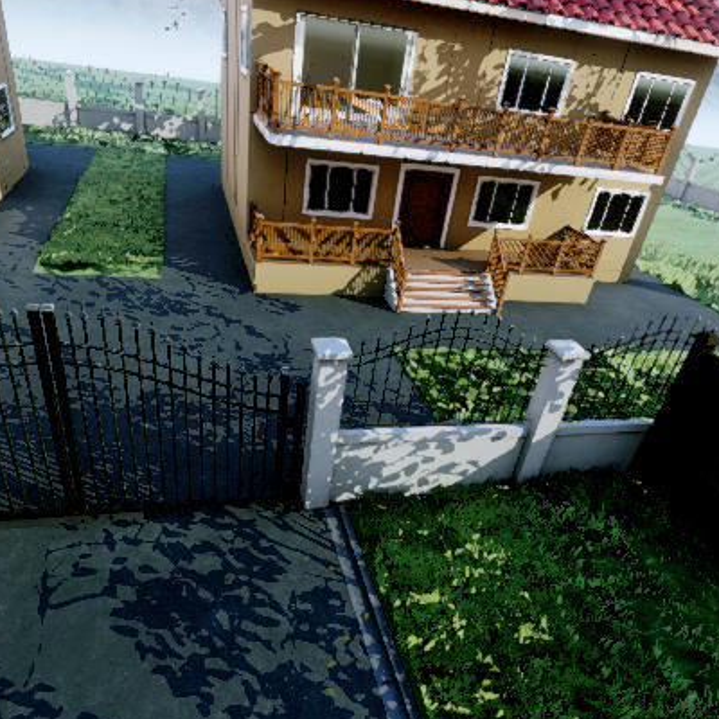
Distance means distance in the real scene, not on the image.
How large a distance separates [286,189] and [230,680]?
13.2 meters

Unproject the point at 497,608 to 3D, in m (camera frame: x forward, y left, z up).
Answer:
(6.66, -1.68, -3.05)

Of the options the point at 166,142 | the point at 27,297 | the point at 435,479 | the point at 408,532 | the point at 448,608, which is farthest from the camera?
the point at 166,142

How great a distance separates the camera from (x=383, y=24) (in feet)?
49.5

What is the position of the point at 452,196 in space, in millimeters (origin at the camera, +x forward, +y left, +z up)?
(17440, -2649, 4516)

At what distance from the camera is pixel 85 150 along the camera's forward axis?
27.3 meters

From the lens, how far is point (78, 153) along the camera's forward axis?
2643 centimetres

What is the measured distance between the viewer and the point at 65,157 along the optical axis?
83.7 ft

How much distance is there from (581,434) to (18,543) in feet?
26.3

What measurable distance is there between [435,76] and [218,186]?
38.5 feet

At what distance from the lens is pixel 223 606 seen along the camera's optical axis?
20.7 ft

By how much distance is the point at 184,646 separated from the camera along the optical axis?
19.0 feet

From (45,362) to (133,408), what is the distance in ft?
11.6

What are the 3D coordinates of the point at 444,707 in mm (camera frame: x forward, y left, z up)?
(5498, -884, -3607)

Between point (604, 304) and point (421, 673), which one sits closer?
point (421, 673)

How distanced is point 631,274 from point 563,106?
23.8ft

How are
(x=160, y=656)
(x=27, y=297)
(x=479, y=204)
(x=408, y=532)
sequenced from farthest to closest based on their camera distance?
1. (x=479, y=204)
2. (x=27, y=297)
3. (x=408, y=532)
4. (x=160, y=656)

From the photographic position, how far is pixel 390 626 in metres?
6.45

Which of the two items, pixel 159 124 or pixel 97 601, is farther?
pixel 159 124

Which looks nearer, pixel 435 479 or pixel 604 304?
pixel 435 479

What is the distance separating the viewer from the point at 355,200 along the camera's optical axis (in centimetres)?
1682

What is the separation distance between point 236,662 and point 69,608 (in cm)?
199

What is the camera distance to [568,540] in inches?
308
